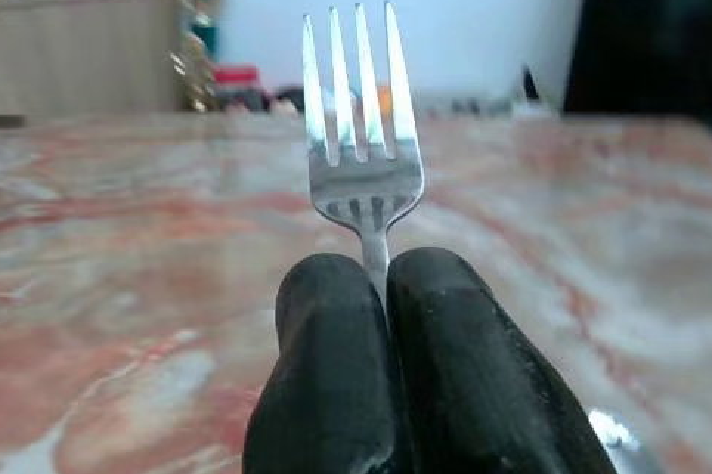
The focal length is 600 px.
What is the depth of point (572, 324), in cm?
32.7
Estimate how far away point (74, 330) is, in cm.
34.1
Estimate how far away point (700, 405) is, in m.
0.26
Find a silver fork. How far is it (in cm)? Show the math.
Pixel: (365, 185)
Edges: (309, 159), (418, 152)
Apparent size = √((418 − 309)² + (159 − 152)²) = 109 px
Real size ≈ 2.2 cm
Depth = focal length × real size / apparent size = 600 × 2.2 / 109 = 12.1 cm
